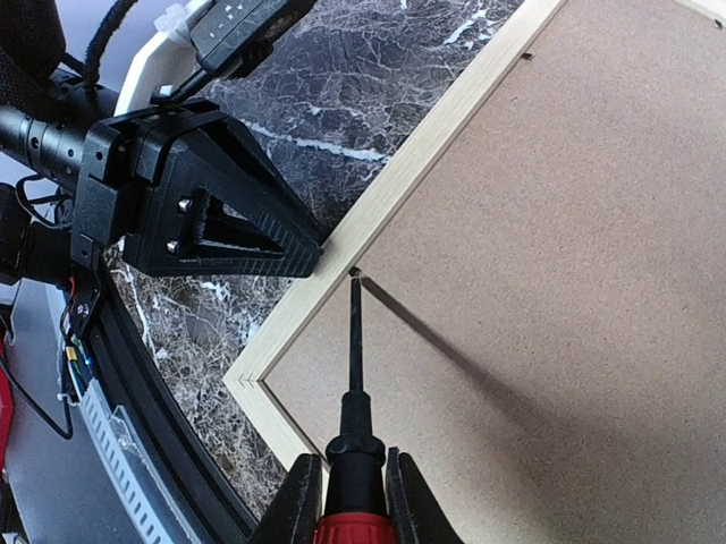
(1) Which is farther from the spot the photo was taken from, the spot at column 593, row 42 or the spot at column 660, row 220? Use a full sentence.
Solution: Of the spot at column 593, row 42 and the spot at column 660, row 220, the more remote from the camera is the spot at column 593, row 42.
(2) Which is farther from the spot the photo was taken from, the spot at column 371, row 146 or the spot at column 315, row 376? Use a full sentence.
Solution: Of the spot at column 371, row 146 and the spot at column 315, row 376, the more remote from the camera is the spot at column 371, row 146.
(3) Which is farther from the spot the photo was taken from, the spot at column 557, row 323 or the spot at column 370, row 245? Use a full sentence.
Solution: Of the spot at column 557, row 323 and the spot at column 370, row 245, the more remote from the camera is the spot at column 370, row 245.
